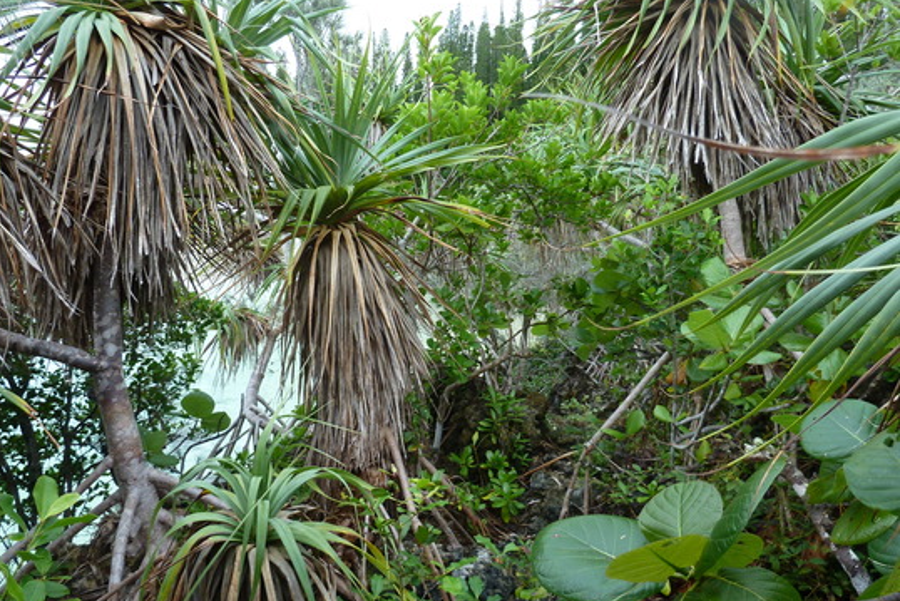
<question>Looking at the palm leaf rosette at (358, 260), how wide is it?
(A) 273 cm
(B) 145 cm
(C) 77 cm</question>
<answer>C</answer>
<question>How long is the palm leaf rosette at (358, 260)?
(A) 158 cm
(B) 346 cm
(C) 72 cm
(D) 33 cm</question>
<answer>A</answer>
